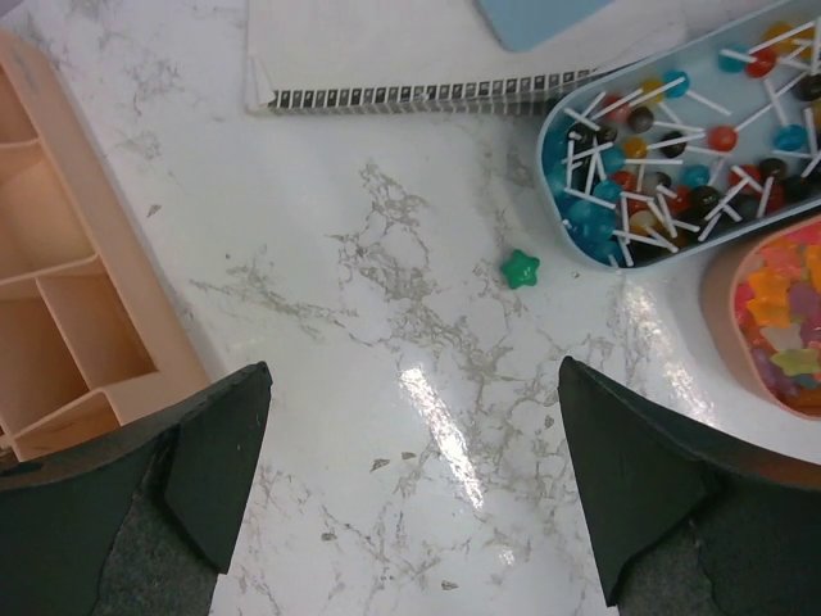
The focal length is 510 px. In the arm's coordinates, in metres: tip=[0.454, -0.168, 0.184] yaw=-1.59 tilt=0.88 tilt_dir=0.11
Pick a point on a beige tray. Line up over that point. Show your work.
Beige tray: pixel (98, 353)
Spot straight below the gripper: (457, 336)
Gap right in the image ≈ -0.208 m
Gap up in the image ≈ -0.007 m
Image right, in the arm's axes = (cos(yaw), sin(yaw)) = (cos(-1.59), sin(-1.59)) = (-0.019, -1.000)
Image up, in the arm's axes = (-sin(yaw), cos(yaw)) = (1.000, -0.019)
Move = gap right × image right + gap up × image up = -0.208 × (-0.019, -1.000) + (-0.007) × (1.000, -0.019) = (-0.003, 0.208) m
Goal = tip + move = (0.454, -0.168) + (-0.003, 0.208) = (0.451, 0.040) m
Distance to move = √((-0.003)² + 0.208²) = 0.208 m
Lined up before the move (within 0.02 m)? 0.208 ≥ 0.02, so no
